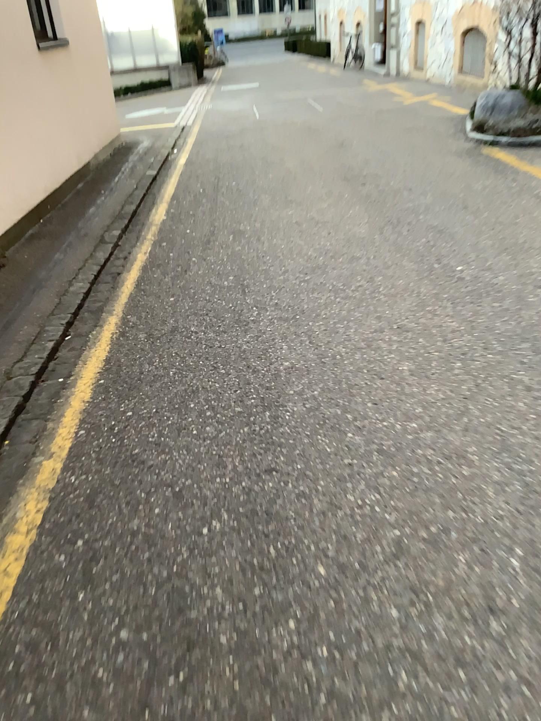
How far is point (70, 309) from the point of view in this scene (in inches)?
134

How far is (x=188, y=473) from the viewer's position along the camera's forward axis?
6.67ft

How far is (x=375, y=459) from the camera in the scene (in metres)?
2.00

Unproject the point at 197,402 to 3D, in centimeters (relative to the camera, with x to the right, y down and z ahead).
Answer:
(-29, 20, 243)

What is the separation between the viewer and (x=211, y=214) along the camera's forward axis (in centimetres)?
493

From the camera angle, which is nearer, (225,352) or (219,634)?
(219,634)

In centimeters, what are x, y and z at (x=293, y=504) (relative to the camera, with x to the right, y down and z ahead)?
(7, 46, 184)

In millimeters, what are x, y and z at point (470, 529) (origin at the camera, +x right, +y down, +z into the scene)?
(561, 493, 1676)

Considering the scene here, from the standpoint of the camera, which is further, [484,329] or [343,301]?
[343,301]

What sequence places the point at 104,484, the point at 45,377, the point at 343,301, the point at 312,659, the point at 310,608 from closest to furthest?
1. the point at 312,659
2. the point at 310,608
3. the point at 104,484
4. the point at 45,377
5. the point at 343,301

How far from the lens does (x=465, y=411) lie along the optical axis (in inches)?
85.9

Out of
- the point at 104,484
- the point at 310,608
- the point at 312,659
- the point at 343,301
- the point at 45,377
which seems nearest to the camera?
the point at 312,659

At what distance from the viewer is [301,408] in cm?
231

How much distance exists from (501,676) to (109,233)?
4.17 meters

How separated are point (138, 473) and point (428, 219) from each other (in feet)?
9.99

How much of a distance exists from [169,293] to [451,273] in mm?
1626

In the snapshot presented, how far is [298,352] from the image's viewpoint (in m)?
2.72

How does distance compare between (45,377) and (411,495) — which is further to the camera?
(45,377)

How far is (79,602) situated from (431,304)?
2.16 metres

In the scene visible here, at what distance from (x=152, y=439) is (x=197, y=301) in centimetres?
131

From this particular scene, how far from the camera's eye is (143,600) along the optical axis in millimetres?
1586

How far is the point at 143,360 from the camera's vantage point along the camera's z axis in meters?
2.81

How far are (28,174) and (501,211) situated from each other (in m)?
3.62
